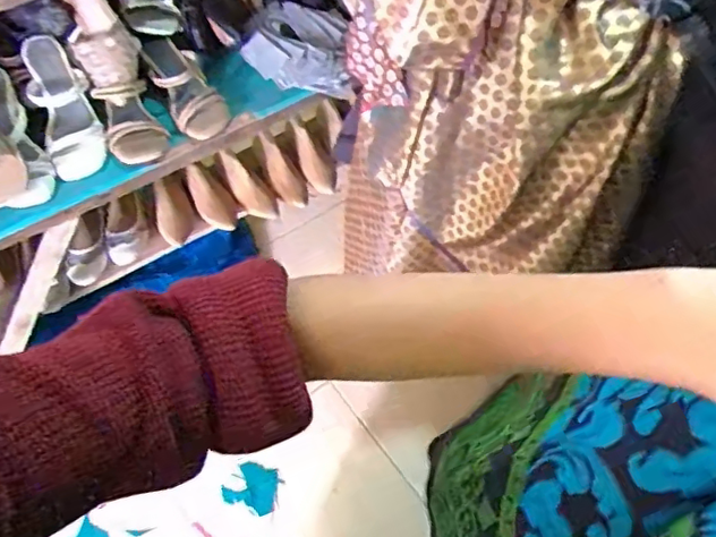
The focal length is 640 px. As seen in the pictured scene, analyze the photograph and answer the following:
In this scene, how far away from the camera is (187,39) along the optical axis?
3.410ft

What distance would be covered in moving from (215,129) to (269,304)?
71.5 cm

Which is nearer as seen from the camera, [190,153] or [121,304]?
[121,304]

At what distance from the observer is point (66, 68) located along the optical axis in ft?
3.160

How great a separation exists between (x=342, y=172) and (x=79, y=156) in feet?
2.006

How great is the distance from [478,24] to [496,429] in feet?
1.669

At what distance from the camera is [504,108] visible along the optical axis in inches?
33.17

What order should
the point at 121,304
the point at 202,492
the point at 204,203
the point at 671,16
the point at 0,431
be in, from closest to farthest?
1. the point at 0,431
2. the point at 121,304
3. the point at 671,16
4. the point at 202,492
5. the point at 204,203

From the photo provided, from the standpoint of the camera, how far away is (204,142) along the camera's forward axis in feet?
3.310

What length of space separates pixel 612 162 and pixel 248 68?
1.920ft

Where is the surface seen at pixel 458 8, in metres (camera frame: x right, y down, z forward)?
(0.120, -0.312, 0.767)

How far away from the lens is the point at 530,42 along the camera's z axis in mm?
785

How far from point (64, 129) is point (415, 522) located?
932 millimetres

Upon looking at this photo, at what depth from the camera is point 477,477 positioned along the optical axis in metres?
0.476

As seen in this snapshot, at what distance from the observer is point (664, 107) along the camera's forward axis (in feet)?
2.555

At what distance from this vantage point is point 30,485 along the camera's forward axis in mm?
302

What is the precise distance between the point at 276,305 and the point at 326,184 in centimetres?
112.1

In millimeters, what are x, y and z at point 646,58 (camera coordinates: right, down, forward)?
(334, -243, 742)

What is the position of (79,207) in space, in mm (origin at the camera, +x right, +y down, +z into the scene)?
(-422, -92, 972)

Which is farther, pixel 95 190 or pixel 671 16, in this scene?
pixel 95 190

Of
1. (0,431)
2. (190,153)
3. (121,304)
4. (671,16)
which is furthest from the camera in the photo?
(190,153)

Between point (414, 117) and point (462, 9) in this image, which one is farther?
point (414, 117)

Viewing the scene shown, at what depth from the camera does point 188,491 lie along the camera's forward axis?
1.260 metres
